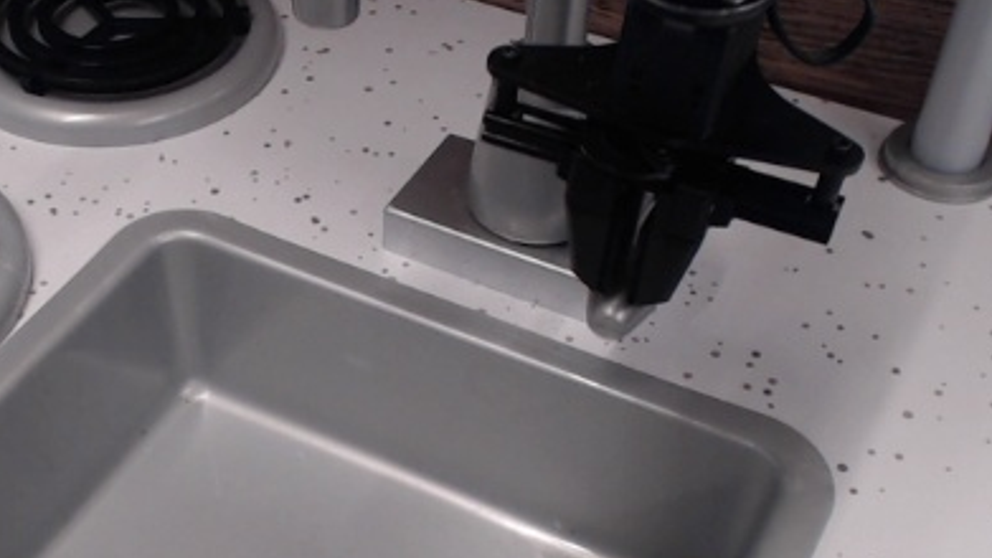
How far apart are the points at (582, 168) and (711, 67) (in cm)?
5.0
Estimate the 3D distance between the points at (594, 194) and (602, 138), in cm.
1.6
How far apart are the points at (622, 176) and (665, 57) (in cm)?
4.3
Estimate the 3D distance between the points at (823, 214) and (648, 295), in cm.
5.8
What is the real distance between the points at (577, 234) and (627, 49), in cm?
6.6
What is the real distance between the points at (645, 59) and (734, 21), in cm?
2.9
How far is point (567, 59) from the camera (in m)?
0.427
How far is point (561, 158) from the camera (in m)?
0.439
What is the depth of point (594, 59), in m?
0.427
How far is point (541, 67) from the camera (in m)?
0.425
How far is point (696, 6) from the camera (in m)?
0.369
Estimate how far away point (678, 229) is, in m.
0.426
